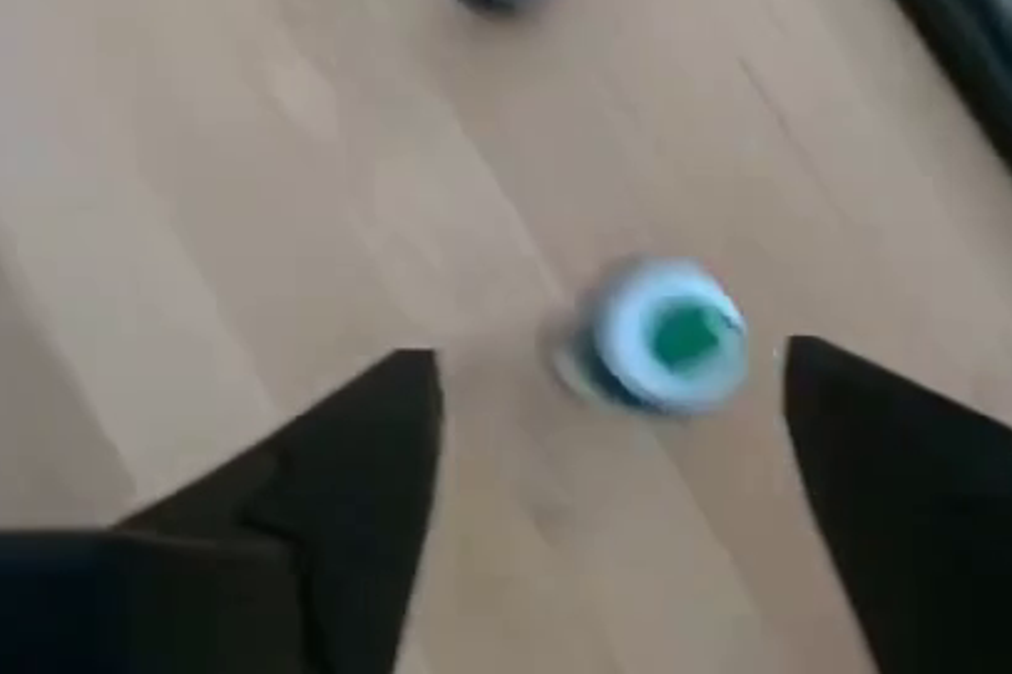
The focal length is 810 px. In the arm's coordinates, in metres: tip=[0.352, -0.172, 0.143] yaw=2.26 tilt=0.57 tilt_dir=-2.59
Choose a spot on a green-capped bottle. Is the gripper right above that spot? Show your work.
Green-capped bottle: at (665, 339)
Going straight down, the gripper lands at: (529, 384)
Offset right in the image ≈ 0.021 m
Offset up in the image ≈ 0.008 m
Image right, in the arm's axes = (cos(yaw), sin(yaw)) = (cos(2.26), sin(2.26)) = (-0.636, 0.772)
Image up, in the arm's axes = (-sin(yaw), cos(yaw)) = (-0.772, -0.636)
Move = offset right * image right + offset up * image up = 0.021 * (-0.636, 0.772) + 0.008 * (-0.772, -0.636) = (-0.020, 0.011) m
Goal = tip + move = (0.352, -0.172) + (-0.020, 0.011) = (0.332, -0.161) m
Distance to move = sqrt((-0.020)^2 + 0.011^2) = 0.023 m
Lined up (within 0.02 m)? 0.023 >= 0.02, so no
